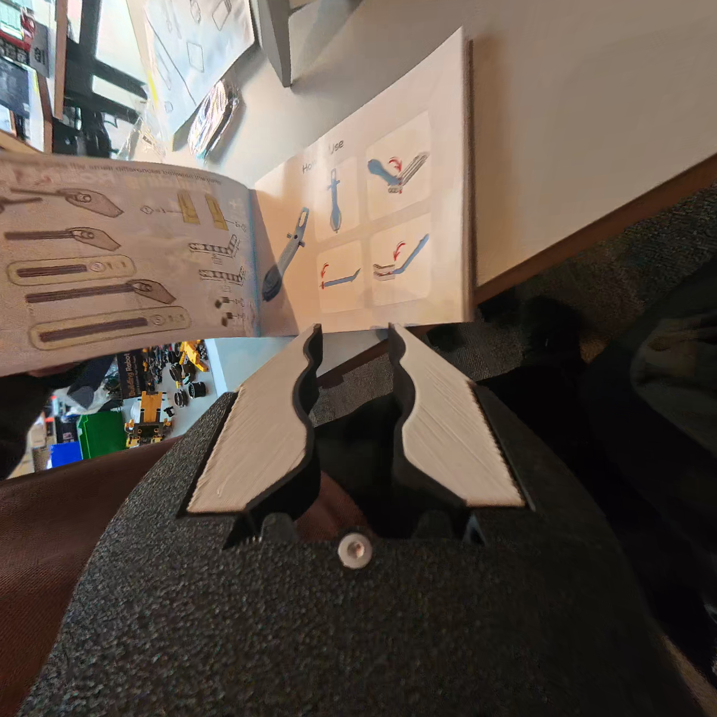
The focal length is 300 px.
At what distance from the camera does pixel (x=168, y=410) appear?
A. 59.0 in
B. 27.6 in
B
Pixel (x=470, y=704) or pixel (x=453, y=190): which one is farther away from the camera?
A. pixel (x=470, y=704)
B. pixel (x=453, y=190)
B
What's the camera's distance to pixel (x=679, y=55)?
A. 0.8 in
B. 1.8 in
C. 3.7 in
C
